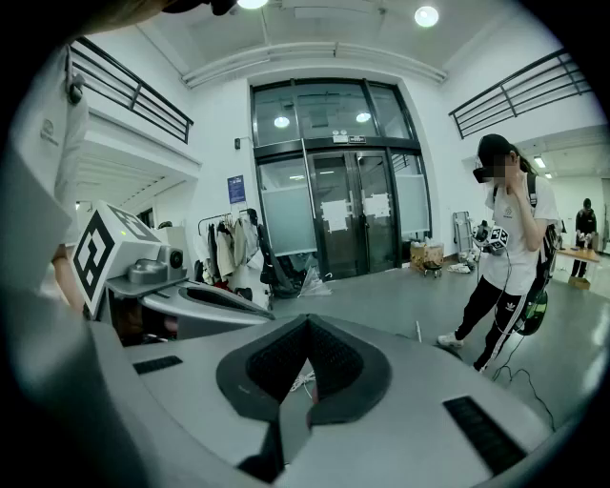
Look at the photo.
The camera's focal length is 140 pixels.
Which one's nearer, the surface at <213, 278> or the surface at <370, 205>? surface at <213, 278>
How far away from the viewer does the surface at <323, 209> sit, in meters? Just the number. 2.56
Estimate depth: the surface at <306, 199>. Answer in meters. Just the number. 2.56
Depth of the surface at <300, 156> from the viewer, in meters? Just the number. 2.45
How far off is the surface at <389, 212> from whoever took this picture, in meters? Just the number. 2.59
